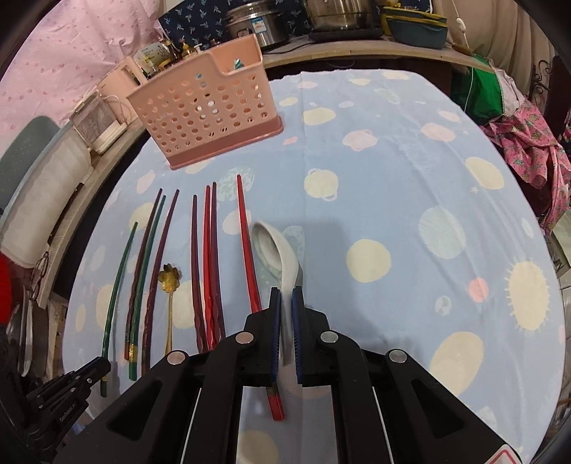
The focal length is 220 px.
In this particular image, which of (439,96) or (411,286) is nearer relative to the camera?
(411,286)

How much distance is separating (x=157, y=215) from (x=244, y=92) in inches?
7.60

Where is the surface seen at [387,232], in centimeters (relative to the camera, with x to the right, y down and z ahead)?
(7.9, -0.6, 16.2)

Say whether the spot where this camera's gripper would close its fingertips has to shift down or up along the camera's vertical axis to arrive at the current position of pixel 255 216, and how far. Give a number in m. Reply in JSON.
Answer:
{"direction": "up", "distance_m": 0.059}

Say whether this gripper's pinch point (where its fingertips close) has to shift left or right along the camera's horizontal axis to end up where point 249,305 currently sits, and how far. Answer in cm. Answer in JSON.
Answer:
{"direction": "left", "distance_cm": 3.0}

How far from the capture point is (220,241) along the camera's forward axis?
8.00 inches

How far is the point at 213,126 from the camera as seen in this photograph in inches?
9.94

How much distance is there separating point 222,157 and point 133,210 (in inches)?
6.60

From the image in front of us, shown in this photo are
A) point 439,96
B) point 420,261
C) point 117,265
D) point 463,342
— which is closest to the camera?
point 463,342

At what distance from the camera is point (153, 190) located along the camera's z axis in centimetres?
29.3

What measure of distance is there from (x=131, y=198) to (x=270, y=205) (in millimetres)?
272

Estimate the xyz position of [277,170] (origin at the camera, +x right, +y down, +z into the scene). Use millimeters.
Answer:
(-10, -75, 232)

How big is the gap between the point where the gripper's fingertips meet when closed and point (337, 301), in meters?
0.039

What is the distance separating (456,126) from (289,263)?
0.969 ft

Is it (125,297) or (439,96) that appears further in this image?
(439,96)

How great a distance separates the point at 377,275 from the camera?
148mm

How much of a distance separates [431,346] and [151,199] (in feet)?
1.214

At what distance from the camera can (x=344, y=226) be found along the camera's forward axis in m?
0.175

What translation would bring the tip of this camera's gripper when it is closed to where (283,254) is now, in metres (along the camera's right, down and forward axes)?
(-0.003, -0.027, 0.013)

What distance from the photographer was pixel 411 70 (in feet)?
1.610

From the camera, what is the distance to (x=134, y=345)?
0.166m

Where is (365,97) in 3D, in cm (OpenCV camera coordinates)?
(12.6, -22.7, 28.5)

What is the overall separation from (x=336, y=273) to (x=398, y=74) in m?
0.461

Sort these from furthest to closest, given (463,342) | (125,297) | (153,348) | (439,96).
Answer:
(439,96), (125,297), (153,348), (463,342)

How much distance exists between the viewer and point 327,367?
0.061 meters

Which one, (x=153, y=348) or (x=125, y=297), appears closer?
(x=153, y=348)

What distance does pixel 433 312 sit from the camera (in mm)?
122
